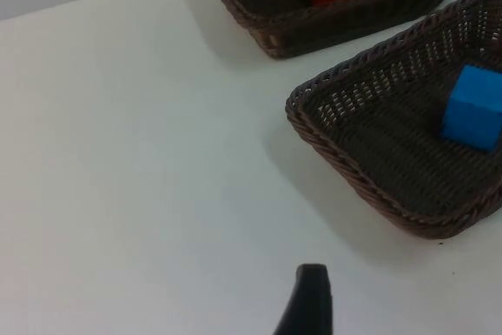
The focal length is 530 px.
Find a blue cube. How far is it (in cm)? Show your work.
Pixel: (483, 94)
Endpoints: (466, 145), (491, 70)
Size in the image = sqrt((491 - 466)^2 + (145 - 70)^2) = 79 px
True size: about 7.0 cm
Depth = focal length * true size / size in the image = 530 * 7.0 / 79 = 47.0 cm
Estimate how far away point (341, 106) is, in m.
0.513
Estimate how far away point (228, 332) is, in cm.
40.6
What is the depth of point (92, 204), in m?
0.490
